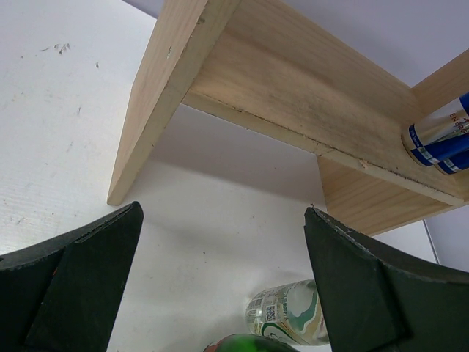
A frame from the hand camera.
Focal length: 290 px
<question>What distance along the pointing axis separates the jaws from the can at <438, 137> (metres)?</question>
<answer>roughly 0.147 m</answer>
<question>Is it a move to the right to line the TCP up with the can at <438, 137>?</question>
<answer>yes</answer>
